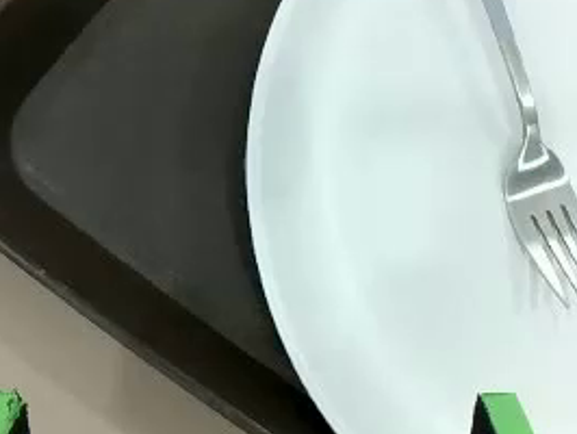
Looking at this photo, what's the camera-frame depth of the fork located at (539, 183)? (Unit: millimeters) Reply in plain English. The fork located at (539, 183) lies at roughly 265 mm from the camera.
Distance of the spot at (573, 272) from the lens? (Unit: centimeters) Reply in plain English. In camera coordinates, the spot at (573, 272) has a depth of 26.4 cm.
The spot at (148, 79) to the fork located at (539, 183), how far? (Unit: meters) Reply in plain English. Measured point to point, the spot at (148, 79) and the fork located at (539, 183) are 0.137 m apart.
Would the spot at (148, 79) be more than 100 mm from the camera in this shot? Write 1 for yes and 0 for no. 1
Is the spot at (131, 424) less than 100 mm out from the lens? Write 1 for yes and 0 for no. 0
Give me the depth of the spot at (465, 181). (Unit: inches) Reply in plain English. From where the picture was taken, the spot at (465, 181) is about 10.1 in away.
